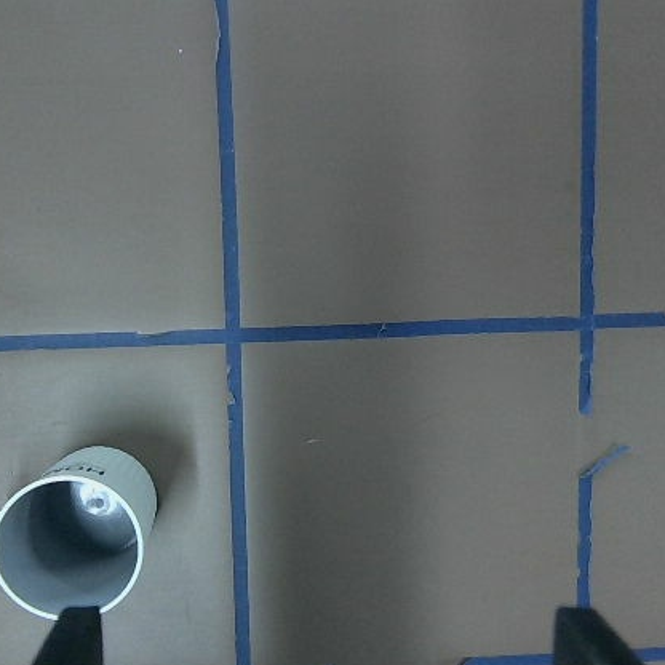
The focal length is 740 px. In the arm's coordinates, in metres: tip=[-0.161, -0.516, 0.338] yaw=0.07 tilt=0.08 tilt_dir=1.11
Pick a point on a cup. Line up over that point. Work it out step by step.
Cup: at (63, 547)
Spot straight below the gripper: (266, 424)
Offset right in the picture ≈ -0.137 m
Offset up in the picture ≈ -0.078 m
Picture right, in the arm's axes = (cos(yaw), sin(yaw)) = (cos(0.07), sin(0.07)) = (0.998, 0.070)
Picture up, in the arm's axes = (-sin(yaw), cos(yaw)) = (-0.070, 0.998)
Move = offset right × picture right + offset up × picture up = -0.137 × (0.998, 0.070) + (-0.078) × (-0.070, 0.998) = (-0.131, -0.087) m
Target = tip + move = (-0.161, -0.516) + (-0.131, -0.087) = (-0.292, -0.603) m
Length of the move = √((-0.131)² + (-0.087)²) = 0.157 m
Lined up to begin with (within 0.02 m)? 0.157 ≥ 0.02, so no
